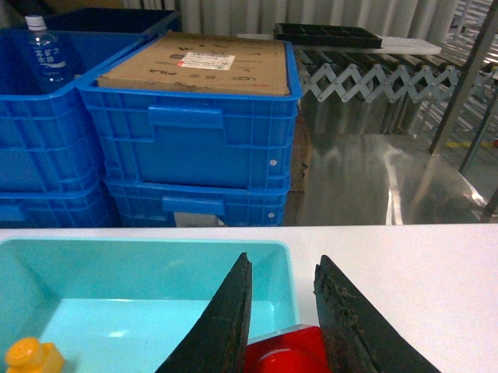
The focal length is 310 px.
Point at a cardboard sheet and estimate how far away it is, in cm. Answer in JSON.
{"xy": [198, 62], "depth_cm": 60.3}
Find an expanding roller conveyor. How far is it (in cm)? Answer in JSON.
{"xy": [373, 78], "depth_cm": 120.9}
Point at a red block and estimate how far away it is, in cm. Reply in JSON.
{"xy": [288, 353], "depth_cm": 8.8}
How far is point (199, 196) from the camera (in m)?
0.528
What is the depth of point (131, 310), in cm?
38.7
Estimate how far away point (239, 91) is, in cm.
47.0
